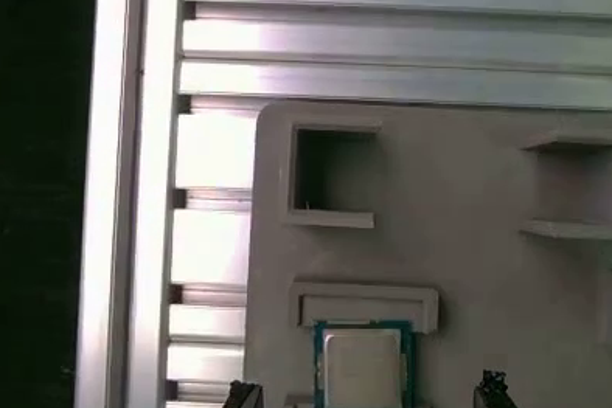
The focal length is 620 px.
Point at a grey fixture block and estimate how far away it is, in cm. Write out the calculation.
Position in the image: (314, 301)
Opposite edges: (289, 302), (436, 310)
Span in pixels = sqrt((436 - 289)**2 + (310 - 302)**2) = 147 px
True span ~ 5.7 cm
Depth = focal length * true span / span in pixels = 620 * 5.7 / 147 = 24.0 cm
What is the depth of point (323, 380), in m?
0.235
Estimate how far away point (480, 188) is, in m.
0.251
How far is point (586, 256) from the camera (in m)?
0.250
